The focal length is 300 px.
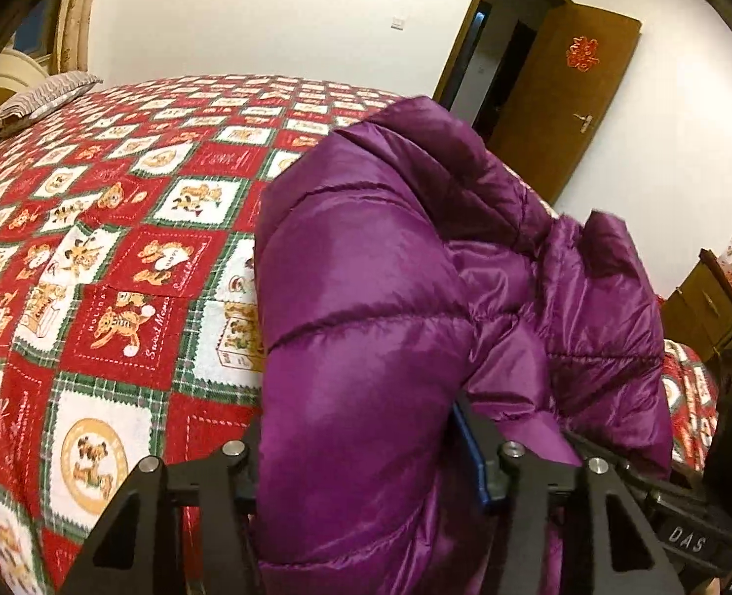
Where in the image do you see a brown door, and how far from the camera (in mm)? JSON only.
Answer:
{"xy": [566, 93], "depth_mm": 1438}

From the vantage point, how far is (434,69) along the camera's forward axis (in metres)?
1.593

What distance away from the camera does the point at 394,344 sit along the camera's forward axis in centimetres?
8.5

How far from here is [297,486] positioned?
6.9cm

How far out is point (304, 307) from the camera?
9.0 cm

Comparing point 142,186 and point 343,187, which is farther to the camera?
point 142,186

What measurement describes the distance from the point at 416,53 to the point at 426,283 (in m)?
2.116

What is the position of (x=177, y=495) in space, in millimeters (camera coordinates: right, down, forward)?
(-52, 53, 59)

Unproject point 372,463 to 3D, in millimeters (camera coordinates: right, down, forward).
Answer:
(2, 46, 76)

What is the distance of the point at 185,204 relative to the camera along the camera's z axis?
251mm

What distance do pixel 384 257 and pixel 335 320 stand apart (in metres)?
0.026

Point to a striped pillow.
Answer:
(38, 99)

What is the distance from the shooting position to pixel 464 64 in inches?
100.97

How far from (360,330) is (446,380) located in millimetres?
33

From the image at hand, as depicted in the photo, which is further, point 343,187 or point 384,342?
point 343,187

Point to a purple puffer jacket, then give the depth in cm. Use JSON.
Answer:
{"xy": [394, 276], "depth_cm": 9.3}

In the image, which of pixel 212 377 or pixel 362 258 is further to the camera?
pixel 212 377

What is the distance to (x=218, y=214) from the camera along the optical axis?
0.829ft

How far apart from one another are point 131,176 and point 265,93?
51.4 centimetres

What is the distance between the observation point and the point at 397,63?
1.526 m
